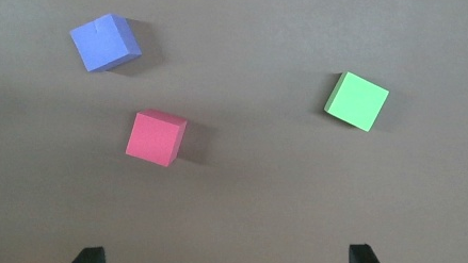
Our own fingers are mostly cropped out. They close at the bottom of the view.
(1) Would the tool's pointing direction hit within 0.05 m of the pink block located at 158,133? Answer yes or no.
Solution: no
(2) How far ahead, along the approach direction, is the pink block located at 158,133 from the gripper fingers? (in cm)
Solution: roughly 39.2 cm
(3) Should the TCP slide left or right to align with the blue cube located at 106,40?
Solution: left
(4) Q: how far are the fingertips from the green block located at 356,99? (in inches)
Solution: roughly 16.2 in
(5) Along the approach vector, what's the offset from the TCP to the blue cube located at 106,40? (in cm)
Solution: roughly 39.6 cm
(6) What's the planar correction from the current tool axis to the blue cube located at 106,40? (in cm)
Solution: 18.4 cm to the left, 9.4 cm up
